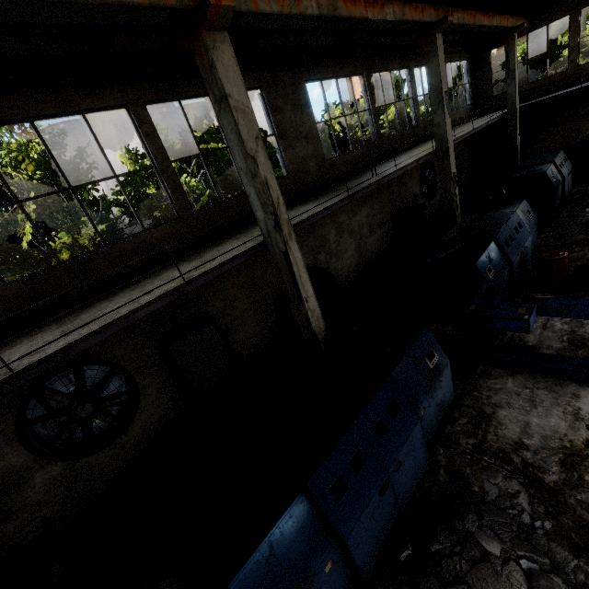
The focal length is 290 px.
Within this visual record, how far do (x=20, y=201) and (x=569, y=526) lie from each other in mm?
10189

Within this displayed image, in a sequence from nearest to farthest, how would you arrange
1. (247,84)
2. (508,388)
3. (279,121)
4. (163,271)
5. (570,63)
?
(508,388), (163,271), (247,84), (279,121), (570,63)

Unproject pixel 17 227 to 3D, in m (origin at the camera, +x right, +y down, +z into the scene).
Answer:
(-9.41, -2.27, 10.02)

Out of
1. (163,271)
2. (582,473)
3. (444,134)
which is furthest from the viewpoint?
(444,134)

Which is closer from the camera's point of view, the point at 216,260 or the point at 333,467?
the point at 333,467

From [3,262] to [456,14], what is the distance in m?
19.2

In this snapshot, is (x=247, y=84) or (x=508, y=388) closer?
(x=508, y=388)

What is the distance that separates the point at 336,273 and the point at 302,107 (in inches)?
236

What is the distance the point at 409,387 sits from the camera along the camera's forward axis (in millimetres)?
4973

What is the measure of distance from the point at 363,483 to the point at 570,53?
2490 cm

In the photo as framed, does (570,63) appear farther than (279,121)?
Yes

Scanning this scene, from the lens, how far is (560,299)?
211 inches

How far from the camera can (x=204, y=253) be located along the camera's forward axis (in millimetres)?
7215

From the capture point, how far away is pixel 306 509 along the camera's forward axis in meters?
3.58

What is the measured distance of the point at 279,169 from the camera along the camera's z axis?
26594 millimetres

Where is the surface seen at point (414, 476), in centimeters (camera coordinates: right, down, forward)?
(195, 296, 479)

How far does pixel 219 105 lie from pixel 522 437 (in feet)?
25.5

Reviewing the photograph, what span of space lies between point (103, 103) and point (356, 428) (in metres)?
8.03

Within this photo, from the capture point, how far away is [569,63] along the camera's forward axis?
655 inches

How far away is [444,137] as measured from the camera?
35.8ft

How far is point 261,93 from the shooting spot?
8945 mm

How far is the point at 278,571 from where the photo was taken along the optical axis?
10.6 ft

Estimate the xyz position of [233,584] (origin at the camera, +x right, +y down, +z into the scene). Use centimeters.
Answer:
(-63, 297, 301)
